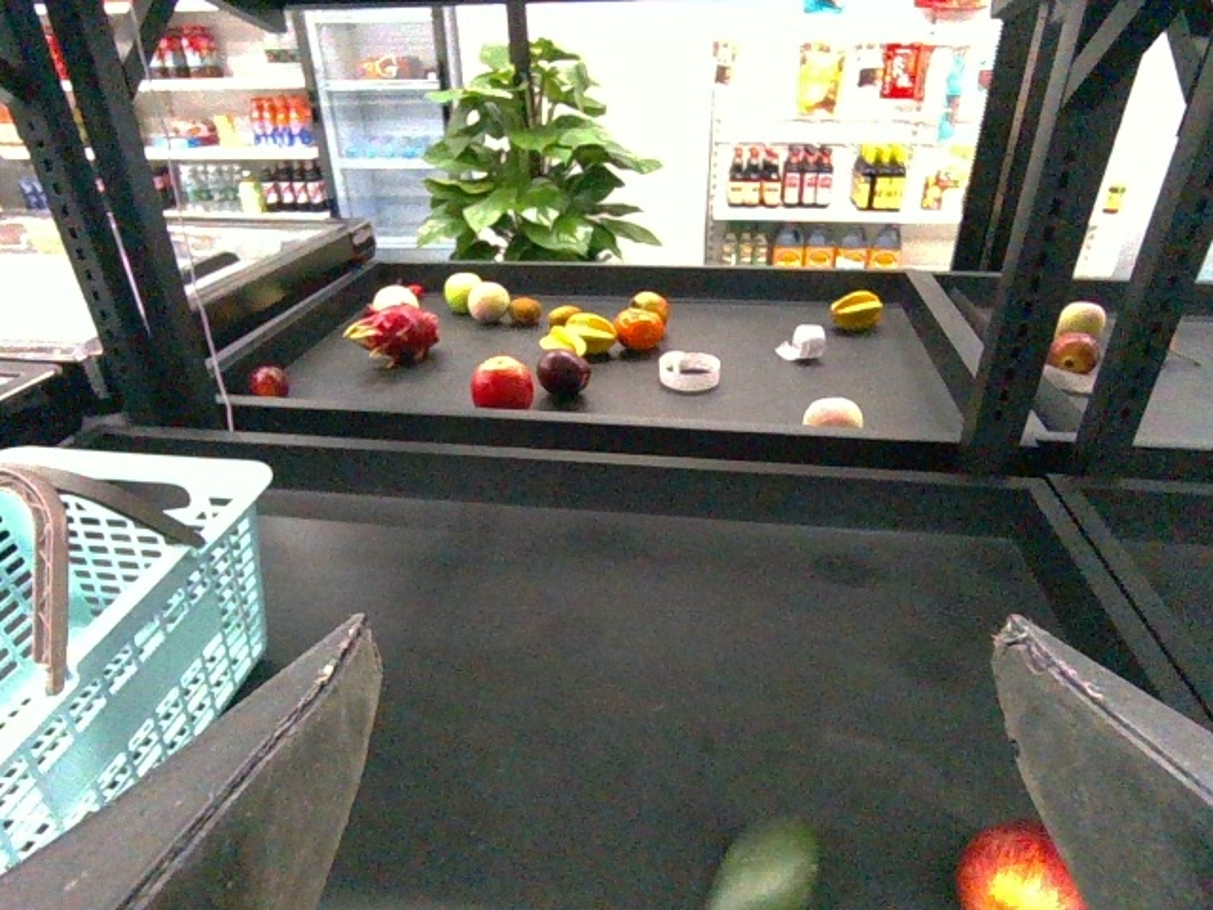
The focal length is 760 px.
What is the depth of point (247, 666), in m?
0.662
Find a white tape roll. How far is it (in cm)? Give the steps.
Pixel: (685, 370)
Edges: (660, 371), (719, 371)
Size in pixels = 719 - 660 = 59 px
Actual size ≈ 9.3 cm
Distance from the camera = focal length × actual size / size in pixels = 760 × 9.3 / 59 = 119.8 cm
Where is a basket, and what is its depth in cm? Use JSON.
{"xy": [158, 643], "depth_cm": 52.5}
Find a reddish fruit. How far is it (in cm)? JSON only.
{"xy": [268, 380], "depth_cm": 110.9}
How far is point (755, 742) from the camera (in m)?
0.612
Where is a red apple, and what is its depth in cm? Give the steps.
Pixel: (503, 383)
Edges: (472, 382), (533, 382)
Size in pixels = 533 - 472 = 61 px
Actual size ≈ 8.7 cm
Distance from the camera = focal length × actual size / size in pixels = 760 × 8.7 / 61 = 108.4 cm
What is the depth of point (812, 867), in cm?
48.0
